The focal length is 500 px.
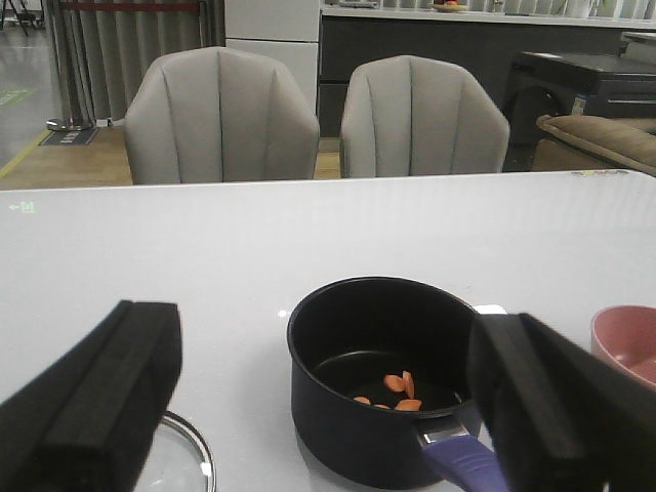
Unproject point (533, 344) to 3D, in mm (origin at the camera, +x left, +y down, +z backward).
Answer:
(-38, 23, -94)

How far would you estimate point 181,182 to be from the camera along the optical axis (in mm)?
1316

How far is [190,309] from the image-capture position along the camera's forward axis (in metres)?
0.56

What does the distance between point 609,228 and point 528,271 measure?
0.23m

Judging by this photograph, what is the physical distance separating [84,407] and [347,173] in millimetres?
1248

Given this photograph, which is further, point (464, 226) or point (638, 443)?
point (464, 226)

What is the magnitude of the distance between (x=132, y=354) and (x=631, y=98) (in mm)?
2162

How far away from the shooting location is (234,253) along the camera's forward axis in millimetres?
676

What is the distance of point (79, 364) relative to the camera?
82 millimetres

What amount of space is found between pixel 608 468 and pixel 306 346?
39.0 cm

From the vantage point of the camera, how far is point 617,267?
0.70 meters

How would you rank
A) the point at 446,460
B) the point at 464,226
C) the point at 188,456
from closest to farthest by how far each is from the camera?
the point at 446,460 < the point at 188,456 < the point at 464,226

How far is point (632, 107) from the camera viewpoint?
6.131 ft

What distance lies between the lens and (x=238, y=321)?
1.784ft

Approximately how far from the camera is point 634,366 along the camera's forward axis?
19.50 inches

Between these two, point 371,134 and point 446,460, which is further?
point 371,134

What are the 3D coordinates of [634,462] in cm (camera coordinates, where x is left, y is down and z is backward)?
(-4.1, 3.2, -6.8)

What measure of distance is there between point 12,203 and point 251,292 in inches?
17.58

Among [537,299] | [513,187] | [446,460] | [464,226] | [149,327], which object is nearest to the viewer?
[149,327]

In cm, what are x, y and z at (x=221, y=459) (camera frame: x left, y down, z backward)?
(8.3, 18.3, -39.2)

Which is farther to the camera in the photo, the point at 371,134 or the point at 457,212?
the point at 371,134

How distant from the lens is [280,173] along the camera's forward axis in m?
1.33

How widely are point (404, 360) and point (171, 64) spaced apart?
3.460 feet
